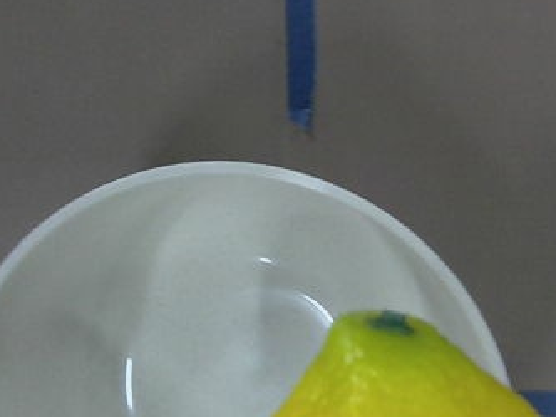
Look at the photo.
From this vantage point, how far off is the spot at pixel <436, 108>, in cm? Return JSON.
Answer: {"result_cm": 25.9}
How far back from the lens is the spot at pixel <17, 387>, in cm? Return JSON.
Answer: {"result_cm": 23.3}
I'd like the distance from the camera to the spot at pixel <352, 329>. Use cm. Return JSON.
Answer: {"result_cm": 14.7}
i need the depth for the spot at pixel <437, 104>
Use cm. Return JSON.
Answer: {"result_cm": 25.9}
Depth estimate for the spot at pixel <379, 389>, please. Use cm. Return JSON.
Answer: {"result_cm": 13.2}
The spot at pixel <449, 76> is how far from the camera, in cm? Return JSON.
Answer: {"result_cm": 25.8}
